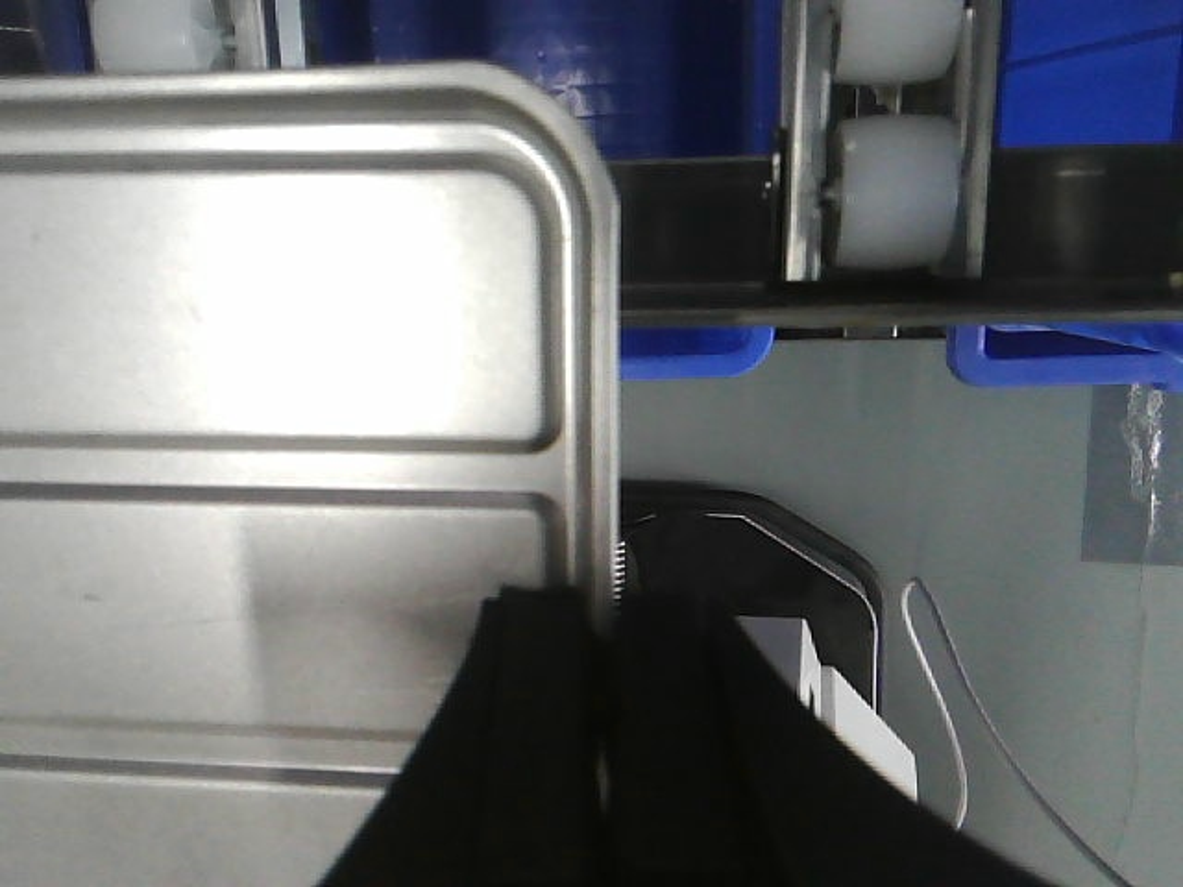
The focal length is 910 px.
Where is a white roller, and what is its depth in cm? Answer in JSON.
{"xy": [897, 189], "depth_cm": 17.5}
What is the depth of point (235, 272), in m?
0.126
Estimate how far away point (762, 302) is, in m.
0.199
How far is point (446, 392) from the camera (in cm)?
12.7
